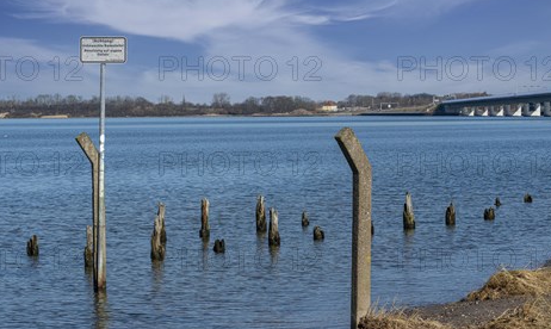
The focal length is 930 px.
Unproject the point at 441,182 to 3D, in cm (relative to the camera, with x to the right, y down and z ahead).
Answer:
(1009, 112, 5618)

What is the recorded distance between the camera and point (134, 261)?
25777mm

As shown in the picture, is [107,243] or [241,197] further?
[241,197]

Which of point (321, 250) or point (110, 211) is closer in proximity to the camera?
point (321, 250)

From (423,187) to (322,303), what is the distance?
34.6 meters

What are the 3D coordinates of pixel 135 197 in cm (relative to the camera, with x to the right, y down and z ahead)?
(-735, 172, 4858)

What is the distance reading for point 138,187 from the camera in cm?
5515

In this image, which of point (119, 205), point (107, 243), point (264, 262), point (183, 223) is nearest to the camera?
point (264, 262)

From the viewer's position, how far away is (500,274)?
16532 mm

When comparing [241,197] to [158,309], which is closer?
[158,309]

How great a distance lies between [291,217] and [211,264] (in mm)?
12194

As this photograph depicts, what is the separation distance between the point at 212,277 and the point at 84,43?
27.0 feet

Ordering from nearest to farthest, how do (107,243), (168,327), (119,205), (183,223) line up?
(168,327) → (107,243) → (183,223) → (119,205)

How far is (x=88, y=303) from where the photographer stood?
19712 mm

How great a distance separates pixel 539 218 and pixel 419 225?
19.1 feet

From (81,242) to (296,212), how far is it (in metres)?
11.2

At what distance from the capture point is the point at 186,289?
21541mm

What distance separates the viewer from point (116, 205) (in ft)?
144

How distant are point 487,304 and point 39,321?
28.4 feet

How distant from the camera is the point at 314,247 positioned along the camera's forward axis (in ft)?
91.8

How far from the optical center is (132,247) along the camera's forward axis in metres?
29.0

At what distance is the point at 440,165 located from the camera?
246ft

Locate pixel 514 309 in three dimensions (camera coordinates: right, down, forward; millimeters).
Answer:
(3377, 2047, 13063)
